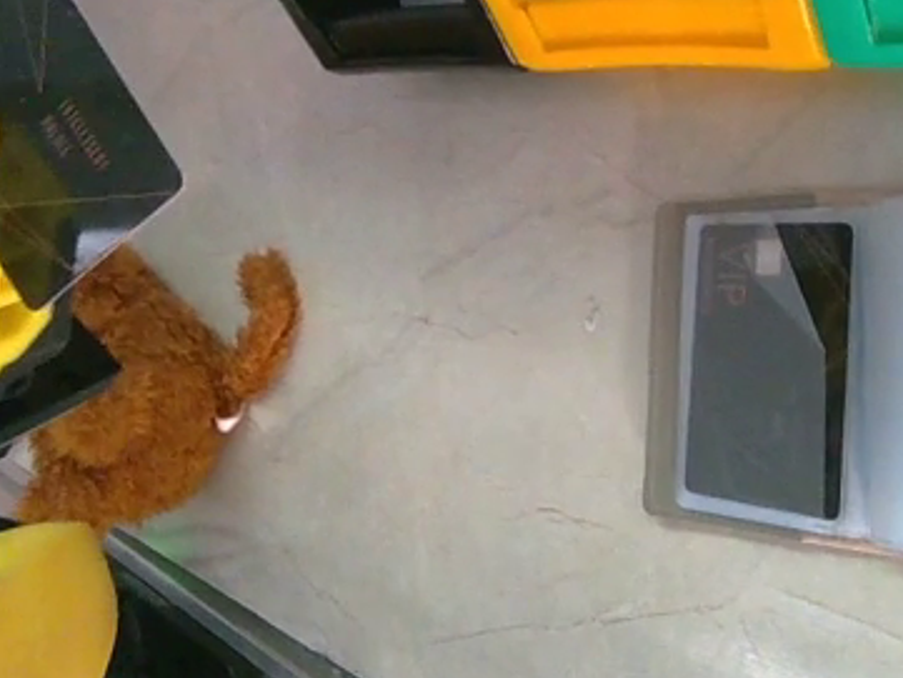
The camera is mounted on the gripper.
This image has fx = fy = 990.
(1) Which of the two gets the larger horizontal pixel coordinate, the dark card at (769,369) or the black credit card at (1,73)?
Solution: the dark card
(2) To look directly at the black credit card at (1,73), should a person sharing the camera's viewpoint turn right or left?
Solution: left
